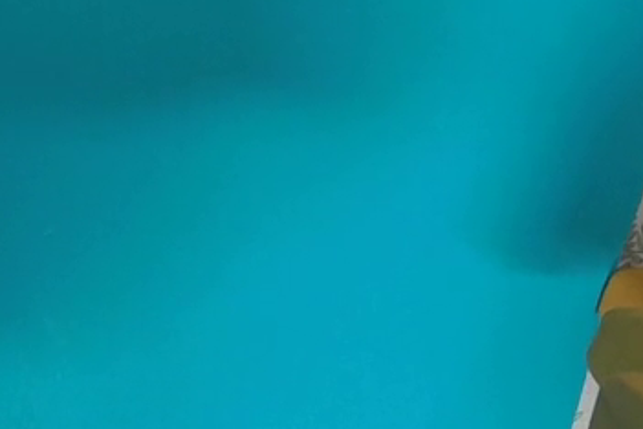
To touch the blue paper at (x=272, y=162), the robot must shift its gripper 0 centimetres to the right, 2 centimetres up and 4 centimetres forward.
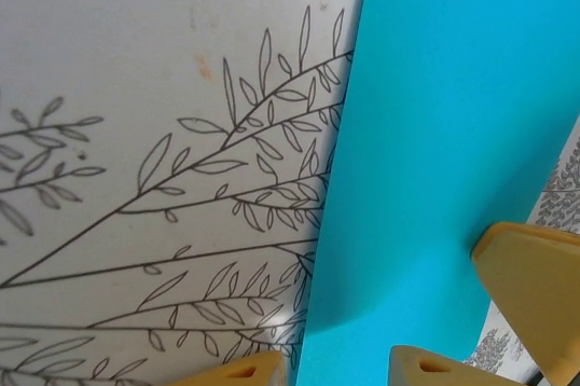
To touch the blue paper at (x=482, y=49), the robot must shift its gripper 3 centimetres to the right, 6 centimetres up and 3 centimetres forward.
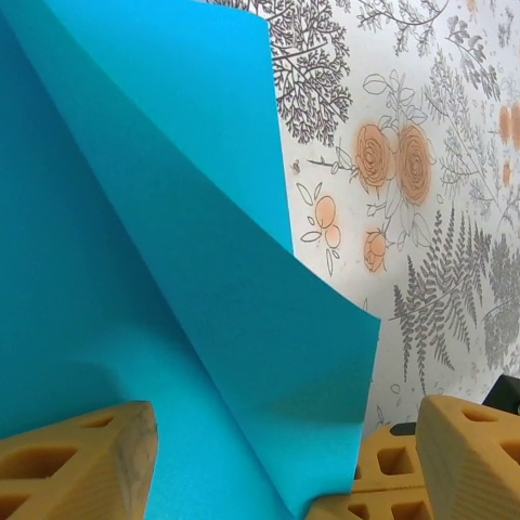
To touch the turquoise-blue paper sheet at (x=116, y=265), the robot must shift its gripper 4 centimetres to the left, 3 centimetres up and 1 centimetre forward.
